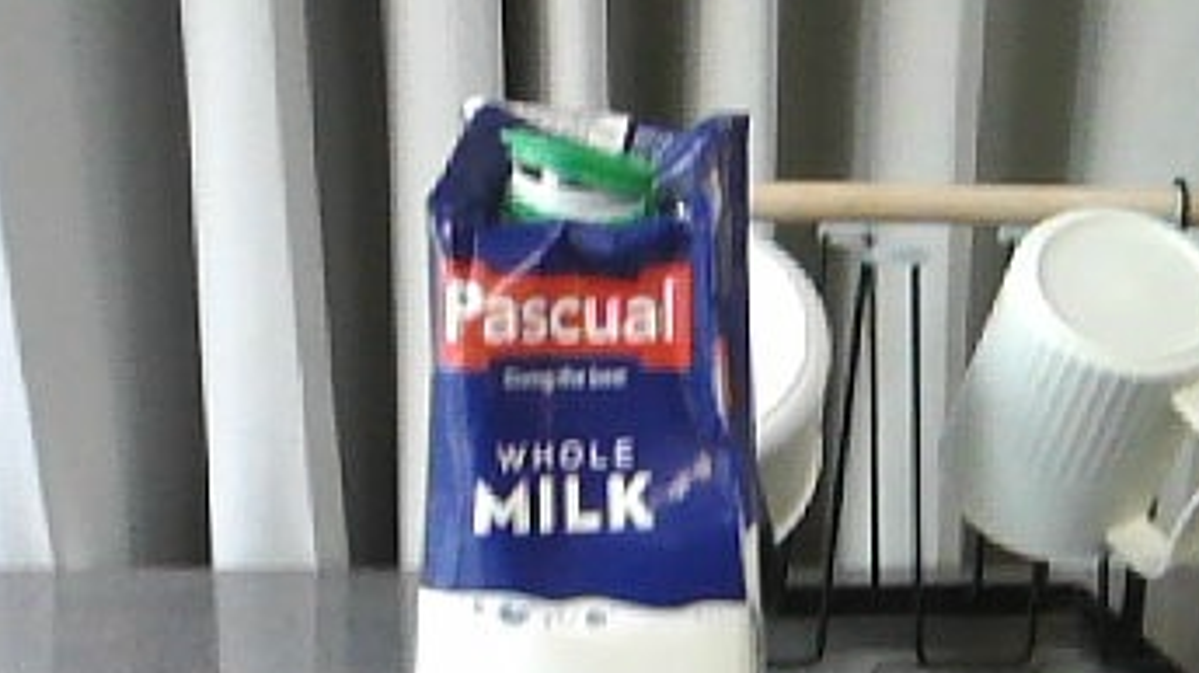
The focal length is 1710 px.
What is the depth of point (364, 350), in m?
0.77
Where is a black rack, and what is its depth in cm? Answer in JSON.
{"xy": [995, 643], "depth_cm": 66.8}
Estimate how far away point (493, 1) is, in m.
0.70
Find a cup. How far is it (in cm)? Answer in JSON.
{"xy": [1085, 392], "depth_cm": 53.9}
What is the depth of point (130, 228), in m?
0.75
